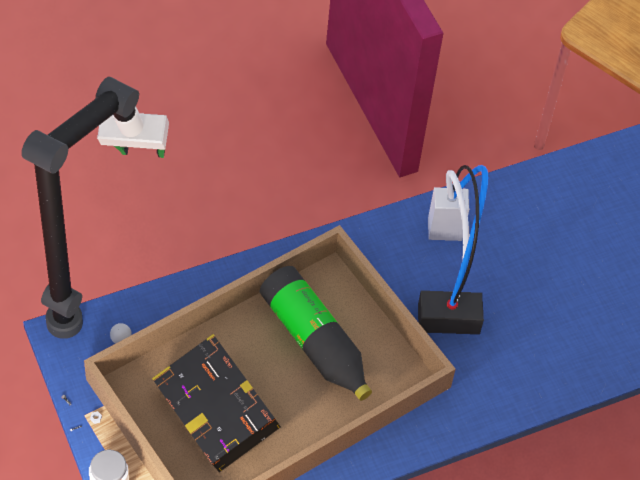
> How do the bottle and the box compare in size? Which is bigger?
The bottle
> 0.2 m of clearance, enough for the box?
Yep
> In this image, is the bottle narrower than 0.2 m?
Yep
